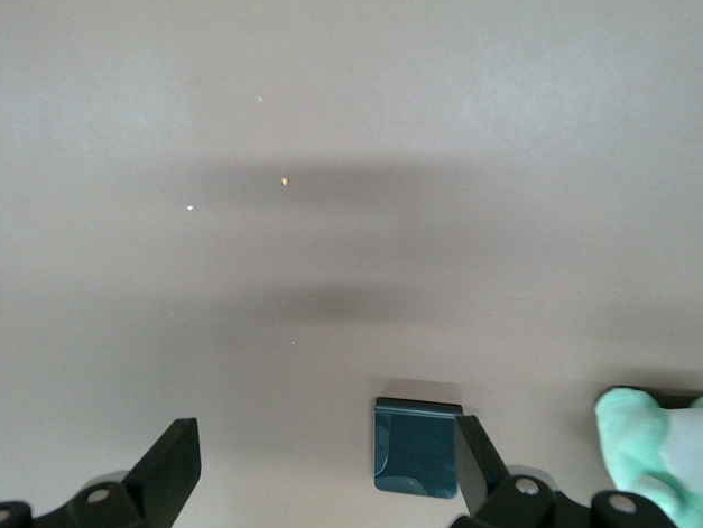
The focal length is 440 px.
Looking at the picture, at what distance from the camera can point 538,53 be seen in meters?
0.272

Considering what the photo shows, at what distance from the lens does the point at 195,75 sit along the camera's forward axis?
12.46 inches

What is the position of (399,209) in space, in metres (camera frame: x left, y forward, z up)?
(-0.035, 0.315, 0.040)

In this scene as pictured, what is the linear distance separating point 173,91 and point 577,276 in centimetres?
32.4

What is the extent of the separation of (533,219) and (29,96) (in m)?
0.399

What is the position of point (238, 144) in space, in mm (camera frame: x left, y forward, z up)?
(84, 324, 90)

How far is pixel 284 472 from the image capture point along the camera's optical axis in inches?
15.81

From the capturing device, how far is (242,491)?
1.368 ft

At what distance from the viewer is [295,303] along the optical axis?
0.352 m

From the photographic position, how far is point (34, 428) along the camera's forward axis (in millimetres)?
446

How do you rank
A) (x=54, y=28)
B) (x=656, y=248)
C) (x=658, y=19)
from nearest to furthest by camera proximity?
1. (x=658, y=19)
2. (x=656, y=248)
3. (x=54, y=28)

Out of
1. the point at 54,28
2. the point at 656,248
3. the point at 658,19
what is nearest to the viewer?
the point at 658,19

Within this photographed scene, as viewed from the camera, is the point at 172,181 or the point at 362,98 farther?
the point at 172,181

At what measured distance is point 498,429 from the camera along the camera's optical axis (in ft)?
1.146

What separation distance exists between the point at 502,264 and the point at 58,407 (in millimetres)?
443

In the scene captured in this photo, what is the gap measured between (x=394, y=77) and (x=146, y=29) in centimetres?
18.5

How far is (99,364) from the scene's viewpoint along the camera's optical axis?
16.03 inches

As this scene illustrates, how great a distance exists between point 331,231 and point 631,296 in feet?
0.720

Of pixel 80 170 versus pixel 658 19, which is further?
pixel 80 170

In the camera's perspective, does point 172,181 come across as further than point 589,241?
Yes

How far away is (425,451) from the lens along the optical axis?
352 mm

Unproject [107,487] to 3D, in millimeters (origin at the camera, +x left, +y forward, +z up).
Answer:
(60, 107, -55)

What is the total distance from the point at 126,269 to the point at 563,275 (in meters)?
0.351
